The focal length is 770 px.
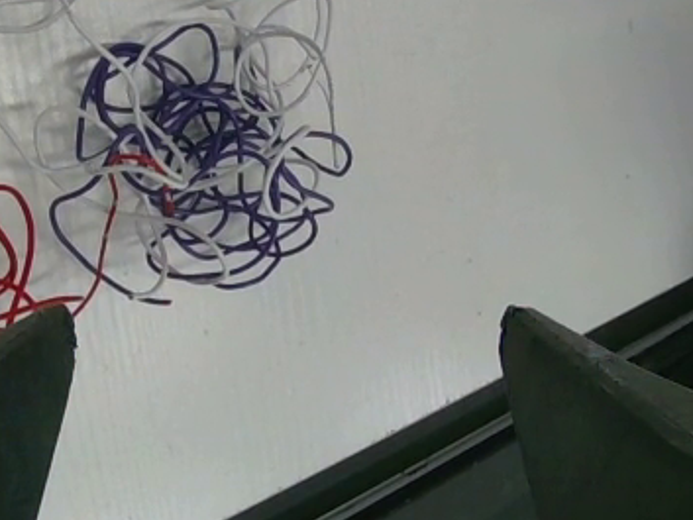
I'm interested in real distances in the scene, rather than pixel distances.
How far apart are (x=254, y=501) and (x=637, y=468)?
253 millimetres

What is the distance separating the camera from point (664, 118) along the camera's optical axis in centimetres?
46.6

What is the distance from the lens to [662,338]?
1.662 ft

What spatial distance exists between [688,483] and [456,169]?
0.29 metres

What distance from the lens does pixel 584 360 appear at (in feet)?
0.37

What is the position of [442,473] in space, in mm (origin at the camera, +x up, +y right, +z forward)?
(-108, 48, 396)

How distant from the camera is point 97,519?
0.28m

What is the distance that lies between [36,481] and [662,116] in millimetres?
431

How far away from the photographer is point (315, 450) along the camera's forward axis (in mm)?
340

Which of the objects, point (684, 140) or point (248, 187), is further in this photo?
point (684, 140)

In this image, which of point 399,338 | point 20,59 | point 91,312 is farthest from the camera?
point 399,338

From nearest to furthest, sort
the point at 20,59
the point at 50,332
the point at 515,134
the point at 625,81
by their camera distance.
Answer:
the point at 50,332 → the point at 20,59 → the point at 515,134 → the point at 625,81

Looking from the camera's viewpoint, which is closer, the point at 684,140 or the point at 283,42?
the point at 283,42

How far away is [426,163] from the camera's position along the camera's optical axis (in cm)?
35.1

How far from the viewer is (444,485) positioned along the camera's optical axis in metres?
0.40

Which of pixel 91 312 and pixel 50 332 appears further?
pixel 91 312

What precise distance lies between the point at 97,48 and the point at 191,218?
69mm

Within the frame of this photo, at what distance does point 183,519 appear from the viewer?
0.30m

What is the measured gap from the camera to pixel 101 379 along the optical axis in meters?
0.27

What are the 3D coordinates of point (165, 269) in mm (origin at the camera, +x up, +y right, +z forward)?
(-3, -60, 251)

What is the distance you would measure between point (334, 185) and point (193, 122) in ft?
0.24

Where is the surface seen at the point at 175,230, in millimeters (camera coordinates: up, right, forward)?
(11, -62, 277)

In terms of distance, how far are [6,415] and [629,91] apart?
1.326 feet
